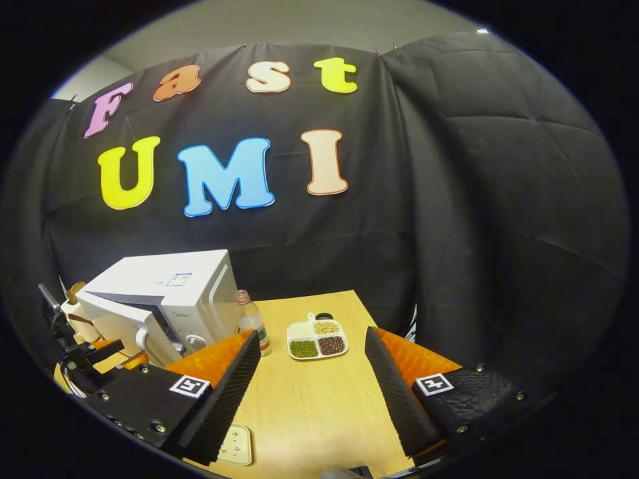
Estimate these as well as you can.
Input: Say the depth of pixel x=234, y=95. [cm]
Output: 61.0
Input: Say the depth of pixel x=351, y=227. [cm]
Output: 82.6
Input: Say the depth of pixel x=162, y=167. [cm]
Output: 60.1
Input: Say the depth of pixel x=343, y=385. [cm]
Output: 35.1
